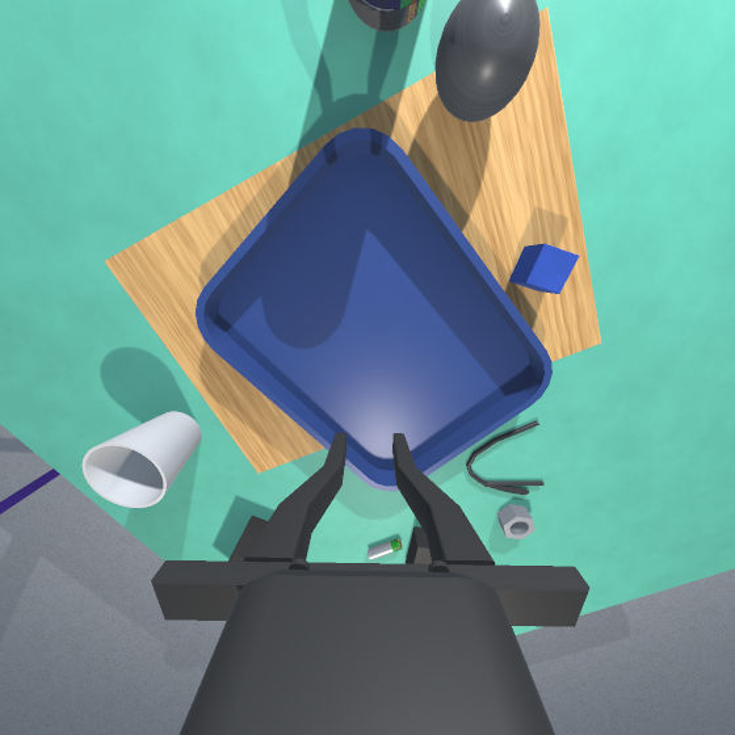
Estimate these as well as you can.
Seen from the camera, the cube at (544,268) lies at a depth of 0.238 m.
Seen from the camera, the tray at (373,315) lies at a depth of 0.284 m.
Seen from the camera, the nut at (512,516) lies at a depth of 0.360 m.
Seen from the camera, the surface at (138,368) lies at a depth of 0.310 m.
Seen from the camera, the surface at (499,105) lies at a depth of 0.194 m.
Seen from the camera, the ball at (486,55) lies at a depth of 0.169 m.
